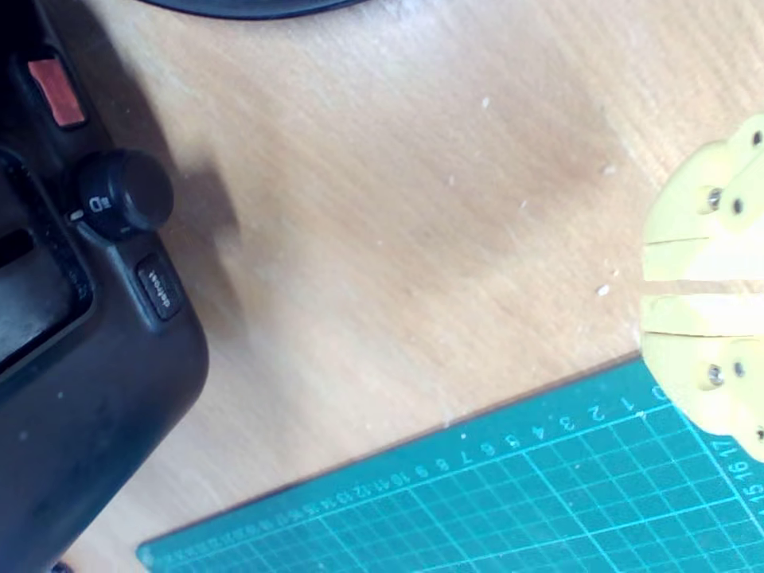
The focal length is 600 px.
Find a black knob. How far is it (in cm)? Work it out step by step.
Location: (126, 193)
Opposite edges: (82, 205), (169, 180)
Size in pixels = √((169 - 82)² + (205 - 180)²) = 91 px
Real size ≈ 3.7 cm
Depth = focal length · real size / size in pixels = 600 · 3.7 / 91 = 24.4 cm
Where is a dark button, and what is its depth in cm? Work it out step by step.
Location: (154, 271)
Opposite edges: (147, 258), (176, 313)
Size in pixels = √((176 - 147)² + (313 - 258)²) = 62 px
Real size ≈ 2.9 cm
Depth = focal length · real size / size in pixels = 600 · 2.9 / 62 = 28.1 cm
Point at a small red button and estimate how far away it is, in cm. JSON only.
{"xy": [48, 74], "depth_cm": 24.0}
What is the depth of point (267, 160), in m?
0.281
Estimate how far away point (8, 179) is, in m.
0.220
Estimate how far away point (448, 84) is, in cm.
23.4
